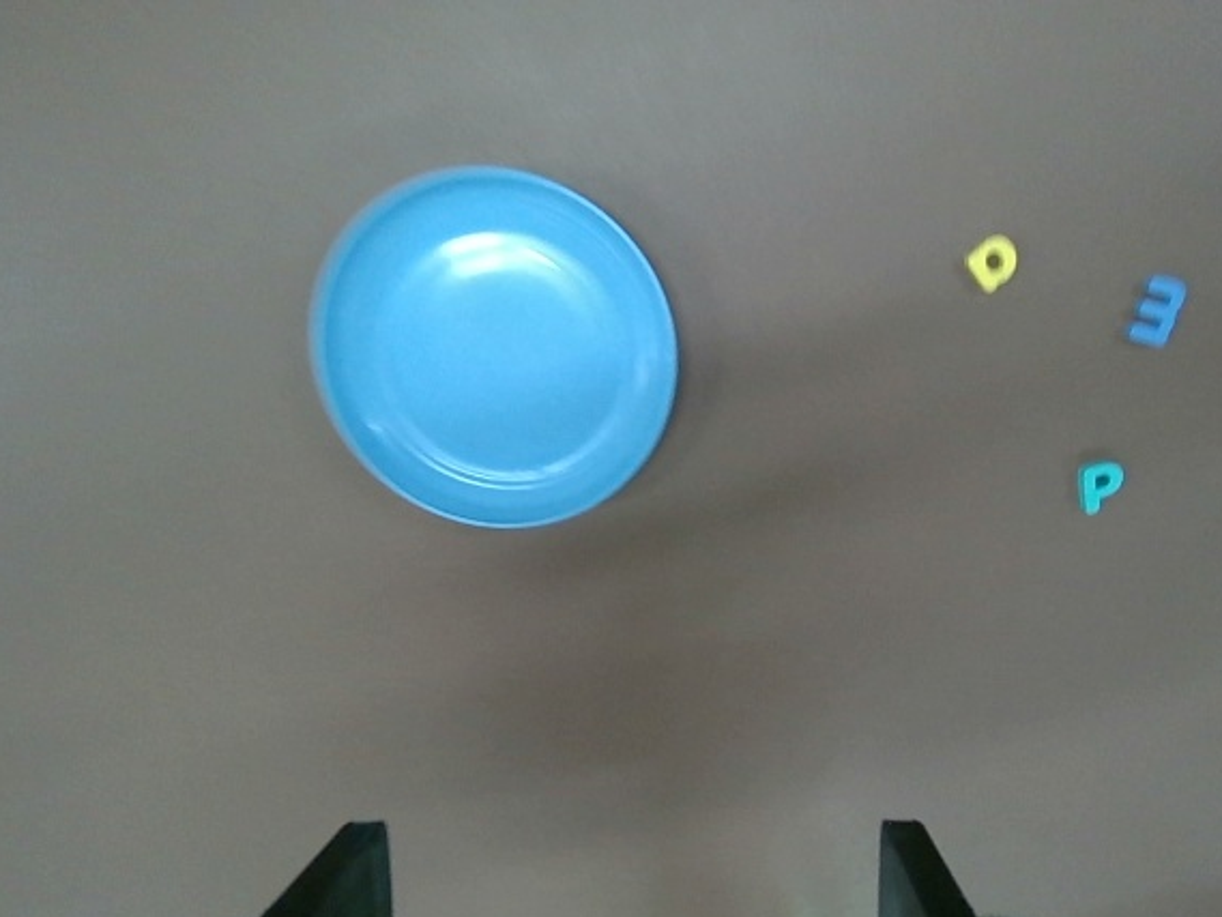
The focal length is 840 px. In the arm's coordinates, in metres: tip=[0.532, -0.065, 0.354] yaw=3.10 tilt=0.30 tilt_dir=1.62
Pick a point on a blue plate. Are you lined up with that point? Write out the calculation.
Blue plate: pixel (495, 346)
Where the gripper would land: (652, 411)
Error right in the picture ≈ -0.089 m
Error up in the picture ≈ 0.037 m
Picture right, in the arm's axes = (cos(yaw), sin(yaw)) = (cos(3.10), sin(3.10)) = (-0.999, 0.042)
Picture up, in the arm's axes = (-sin(yaw), cos(yaw)) = (-0.042, -0.999)
Move = error right * picture right + error up * picture up = -0.089 * (-0.999, 0.042) + 0.037 * (-0.042, -0.999) = (0.087, -0.041) m
Goal = tip + move = (0.532, -0.065) + (0.087, -0.041) = (0.619, -0.106) m
Distance to move = sqrt(0.087^2 + (-0.041)^2) = 0.096 m
Lined up (within 0.02 m)? 0.096 >= 0.02, so no
